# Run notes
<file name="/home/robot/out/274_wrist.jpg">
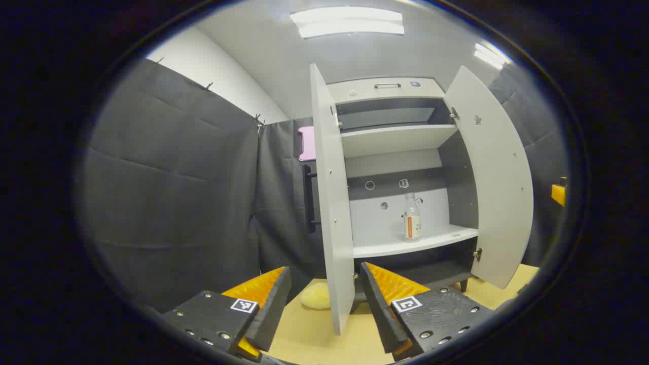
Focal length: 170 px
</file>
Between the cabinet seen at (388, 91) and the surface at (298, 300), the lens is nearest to the cabinet seen at (388, 91).
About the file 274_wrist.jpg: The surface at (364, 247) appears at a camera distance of 535 millimeters.
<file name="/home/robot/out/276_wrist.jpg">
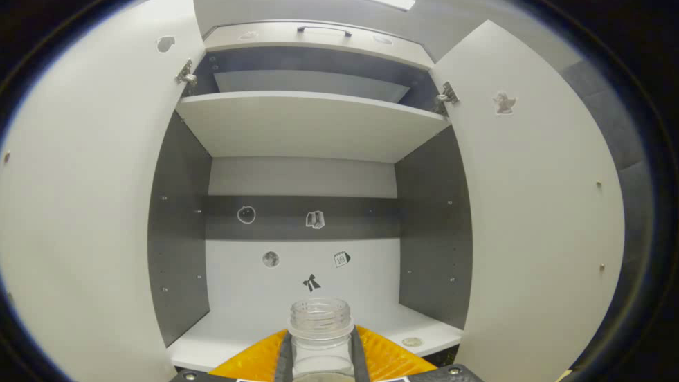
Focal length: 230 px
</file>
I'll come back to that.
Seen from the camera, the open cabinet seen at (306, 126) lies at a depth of 408 millimeters.
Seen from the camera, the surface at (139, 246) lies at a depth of 165 millimeters.
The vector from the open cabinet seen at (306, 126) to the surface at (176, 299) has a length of 430 millimeters.
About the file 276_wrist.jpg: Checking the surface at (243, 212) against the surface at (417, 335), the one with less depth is the surface at (417, 335).
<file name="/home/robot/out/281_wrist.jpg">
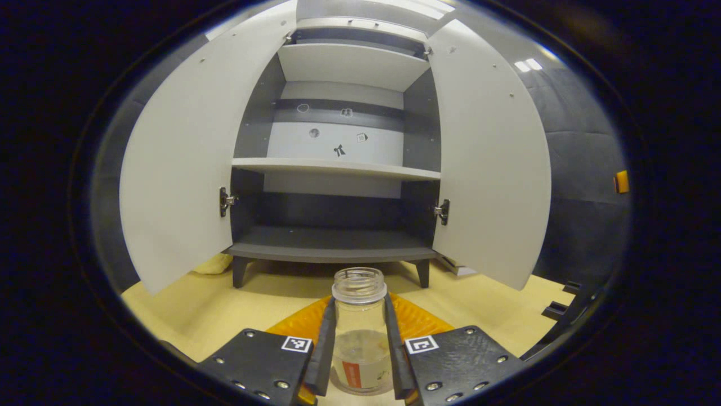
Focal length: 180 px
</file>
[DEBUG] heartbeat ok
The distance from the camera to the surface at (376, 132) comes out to 627 millimeters.
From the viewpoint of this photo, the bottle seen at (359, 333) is 87 millimeters away.
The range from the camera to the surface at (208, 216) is 220 millimeters.
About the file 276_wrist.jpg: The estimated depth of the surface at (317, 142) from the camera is 481 millimeters.
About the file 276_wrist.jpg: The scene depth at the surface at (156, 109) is 189 millimeters.
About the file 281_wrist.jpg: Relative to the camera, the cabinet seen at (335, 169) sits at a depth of 372 millimeters.
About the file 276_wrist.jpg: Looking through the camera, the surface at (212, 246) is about 445 millimeters away.
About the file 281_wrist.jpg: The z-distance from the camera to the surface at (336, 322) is 96 millimeters.
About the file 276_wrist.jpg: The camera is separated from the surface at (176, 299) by 252 millimeters.
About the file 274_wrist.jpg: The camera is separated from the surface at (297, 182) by 1051 millimeters.
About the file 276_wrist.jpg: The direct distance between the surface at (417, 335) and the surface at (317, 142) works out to 494 millimeters.
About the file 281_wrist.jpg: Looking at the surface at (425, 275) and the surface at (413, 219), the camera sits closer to the surface at (425, 275).
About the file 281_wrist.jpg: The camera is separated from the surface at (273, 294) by 344 millimeters.
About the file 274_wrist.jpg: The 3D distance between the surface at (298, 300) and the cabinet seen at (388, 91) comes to 1120 millimeters.
